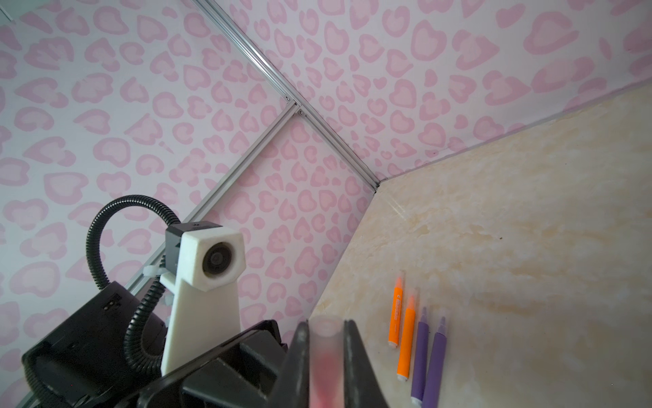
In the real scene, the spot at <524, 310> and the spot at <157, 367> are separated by 0.377 m, point to point.
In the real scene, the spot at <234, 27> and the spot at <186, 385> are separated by 0.855 m, point to point.
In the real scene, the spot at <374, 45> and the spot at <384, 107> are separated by 0.150 m, point to point.
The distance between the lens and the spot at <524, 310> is 0.272 m.
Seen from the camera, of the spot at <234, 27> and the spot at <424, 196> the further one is the spot at <234, 27>.
